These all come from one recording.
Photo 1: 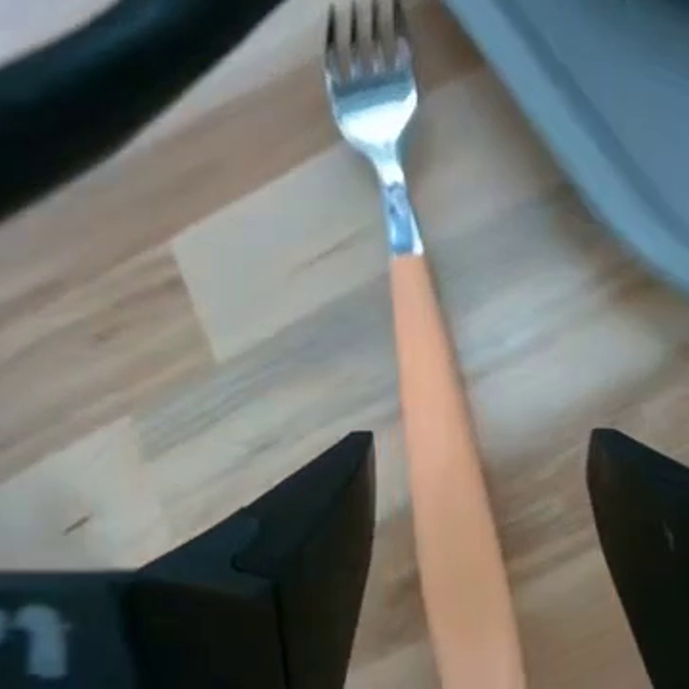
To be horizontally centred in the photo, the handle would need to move left.
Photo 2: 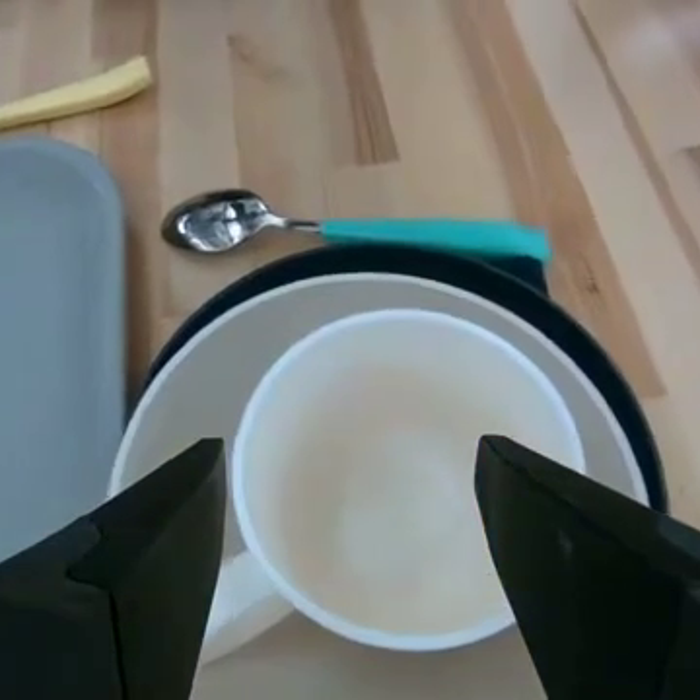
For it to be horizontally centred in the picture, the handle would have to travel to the right.
